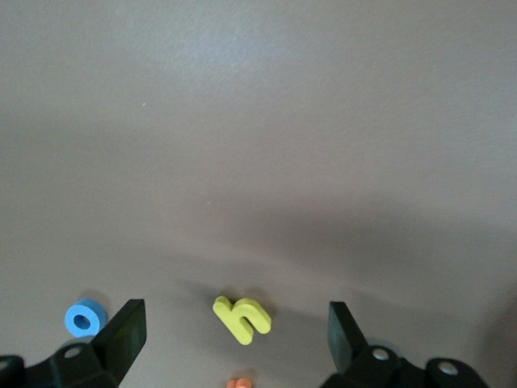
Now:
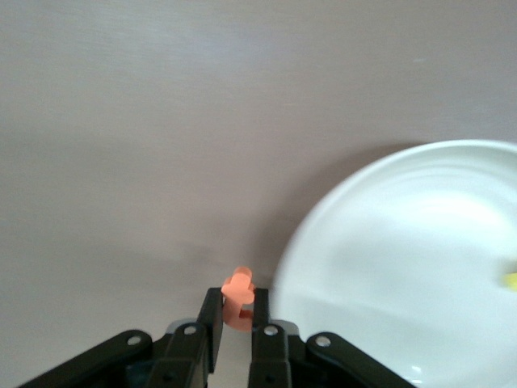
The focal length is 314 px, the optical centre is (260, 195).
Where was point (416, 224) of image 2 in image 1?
out of view
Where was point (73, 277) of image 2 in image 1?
[282, 359]
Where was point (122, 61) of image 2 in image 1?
[355, 146]
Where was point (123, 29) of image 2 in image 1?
[359, 113]
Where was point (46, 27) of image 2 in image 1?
[275, 114]
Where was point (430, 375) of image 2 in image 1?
out of view
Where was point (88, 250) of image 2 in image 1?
[301, 334]
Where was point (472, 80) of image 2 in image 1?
out of view
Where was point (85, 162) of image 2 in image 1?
[305, 249]
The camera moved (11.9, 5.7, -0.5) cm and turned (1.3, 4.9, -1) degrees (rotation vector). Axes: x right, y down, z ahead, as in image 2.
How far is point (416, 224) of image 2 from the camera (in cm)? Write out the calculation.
Match in image 1: out of view, so can't triangulate
Depth: about 18.6 cm
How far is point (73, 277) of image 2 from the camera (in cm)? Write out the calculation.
Match in image 1: (282, 359)
Lens distortion: small
Corrected for the turn = (282, 359) rotated by (-1.3, -4.9, 1) degrees = (252, 368)
Parallax in x = 252 - 73 = 179 px
Pixels from centre = 252 - 260 = -8 px
Depth = (focal length * move right - pixels from centre * move ahead) / parallax = (314 * 11.9 - (-8) * (-0.5)) / 179 = (3736.6 - 4) / 179 = 3732.6 / 179 = 20.9 cm
